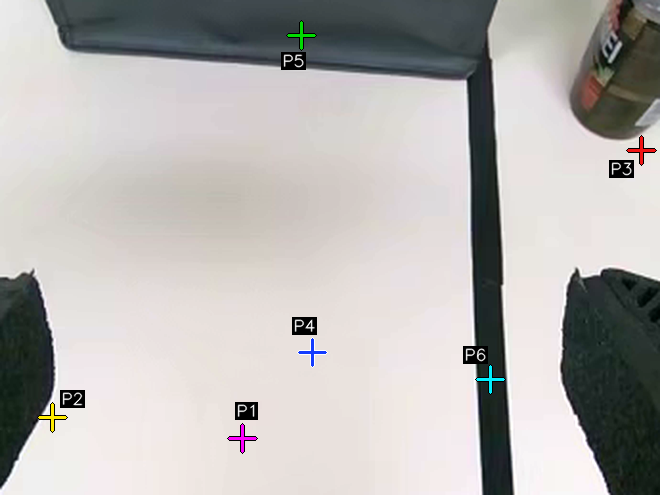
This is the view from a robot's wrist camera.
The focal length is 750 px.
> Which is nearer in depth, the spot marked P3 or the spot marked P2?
The spot marked P2.
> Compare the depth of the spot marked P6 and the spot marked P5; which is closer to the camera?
The spot marked P6.
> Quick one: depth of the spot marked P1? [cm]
42.5 cm.
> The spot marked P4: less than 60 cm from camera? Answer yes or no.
Yes.
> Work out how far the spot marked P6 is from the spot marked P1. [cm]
14.9 cm.
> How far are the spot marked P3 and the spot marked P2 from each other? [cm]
41.8 cm.
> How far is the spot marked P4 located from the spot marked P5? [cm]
21.6 cm.
